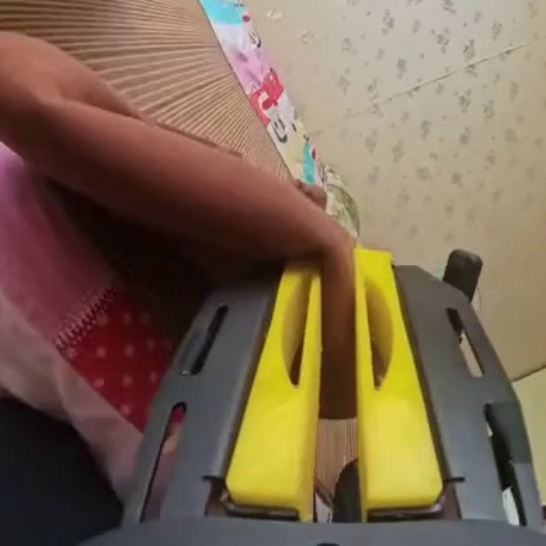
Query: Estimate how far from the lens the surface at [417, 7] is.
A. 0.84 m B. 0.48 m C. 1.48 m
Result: C
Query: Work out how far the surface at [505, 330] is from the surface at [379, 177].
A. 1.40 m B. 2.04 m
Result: A
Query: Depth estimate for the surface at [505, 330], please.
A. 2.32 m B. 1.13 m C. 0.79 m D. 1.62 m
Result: A
